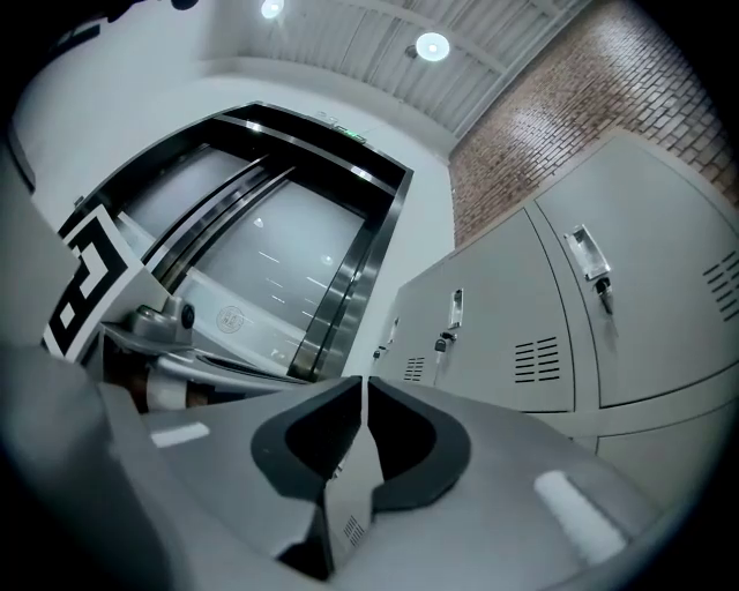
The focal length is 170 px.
(1) Please estimate how far the surface at (487, 394) lies from the surface at (409, 245). Measure in centimetres. Format: JSON
Solution: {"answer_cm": 93.4}
(2) Check which of the surface at (437, 292) and the surface at (409, 245) is farther from the camera. Format: JSON
Solution: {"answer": "surface at (409, 245)"}
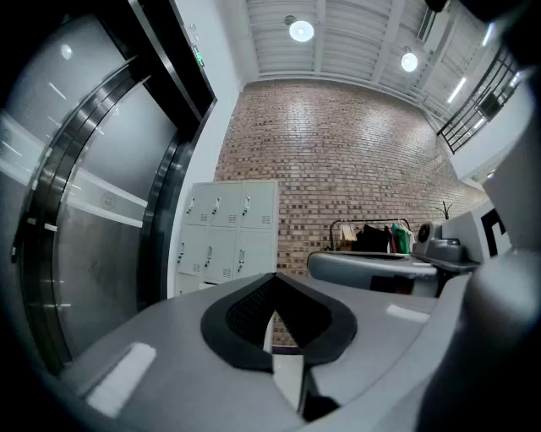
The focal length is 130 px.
(3) Please estimate how far the surface at (273, 105) lies from the surface at (352, 170). Measure in centimetres. Format: JSON
Solution: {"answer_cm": 197.9}
(4) Check which of the surface at (300, 261) and the surface at (222, 113) is farther from the camera. Format: JSON
Solution: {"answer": "surface at (222, 113)"}
